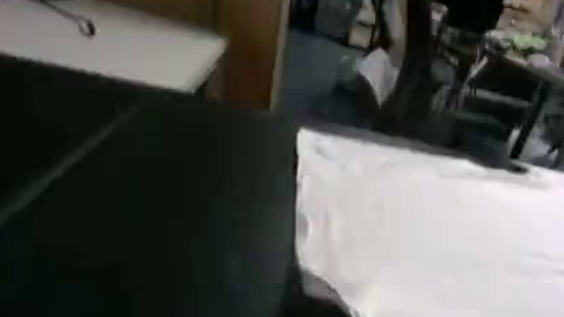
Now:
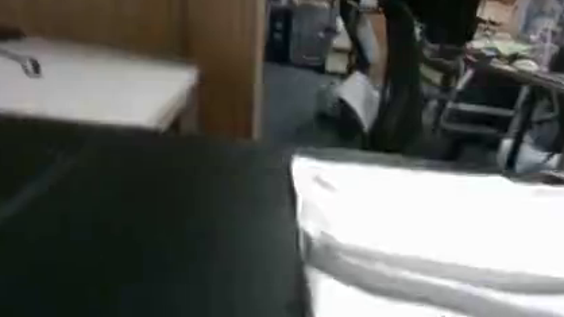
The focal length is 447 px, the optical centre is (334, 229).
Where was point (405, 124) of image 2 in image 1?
[414, 107]
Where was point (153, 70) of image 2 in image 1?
[187, 38]
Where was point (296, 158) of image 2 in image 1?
[302, 131]
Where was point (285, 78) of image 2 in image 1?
[308, 48]
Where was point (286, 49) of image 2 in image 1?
[313, 18]
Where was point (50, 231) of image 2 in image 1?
[117, 164]
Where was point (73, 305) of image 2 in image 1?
[137, 213]
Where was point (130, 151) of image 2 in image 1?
[170, 111]
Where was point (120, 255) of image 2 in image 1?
[166, 186]
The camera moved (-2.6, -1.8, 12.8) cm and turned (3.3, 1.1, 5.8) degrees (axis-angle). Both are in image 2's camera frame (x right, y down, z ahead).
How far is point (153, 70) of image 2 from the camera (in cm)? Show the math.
In image 1: (187, 38)
Lens distortion: small
Corrected for the turn = (187, 38) rotated by (-3.3, -1.1, -5.8) degrees = (164, 82)
Shift in y = 82 - 70 = 12 px
Pixels from centre = 82 - 229 = -147 px
Depth = (focal length × move down - pixels from centre × move ahead) / shift = (447 × (-1.8) - (-147) × 12.8) / 12 = (-804.6 - (-1881.6)) / 12 = 1077 / 12 = 89.8 cm
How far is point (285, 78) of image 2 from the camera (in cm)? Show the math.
In image 1: (308, 48)
Lens distortion: small
Corrected for the turn = (308, 48) rotated by (-3.3, -1.1, -5.8) degrees = (283, 81)
Shift in y = 81 - 78 = 3 px, too small to triangulate
Depth by eye ≈ 511.0 cm
